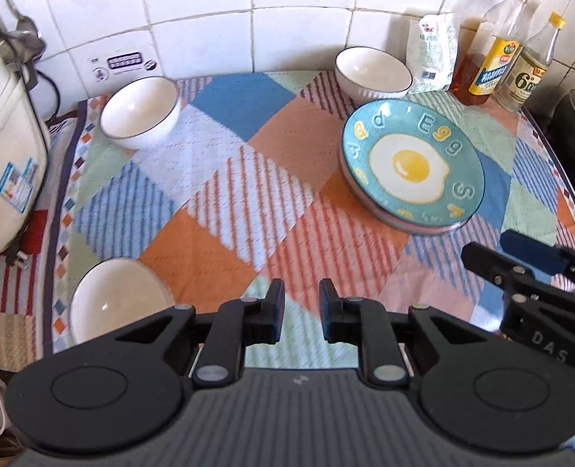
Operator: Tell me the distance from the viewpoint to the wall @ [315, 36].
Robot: Approximately 40.1 centimeters.
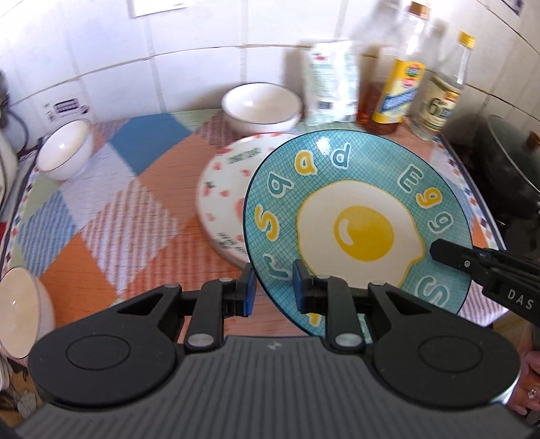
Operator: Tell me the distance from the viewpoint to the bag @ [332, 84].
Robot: Approximately 36.4 centimeters.
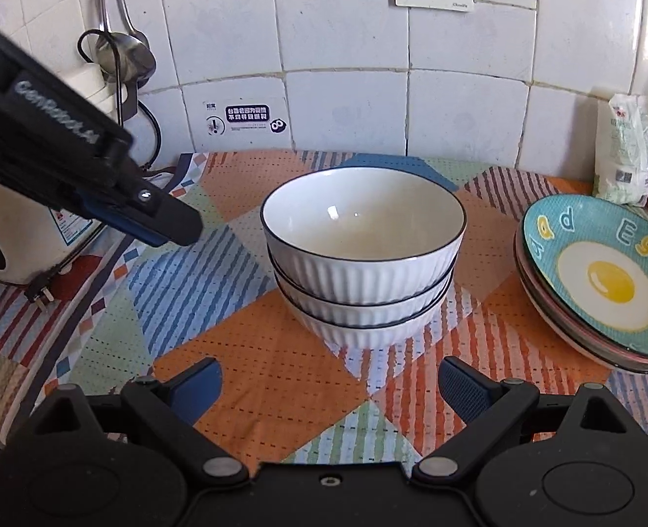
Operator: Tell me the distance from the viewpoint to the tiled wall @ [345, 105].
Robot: Approximately 43.3 centimeters.
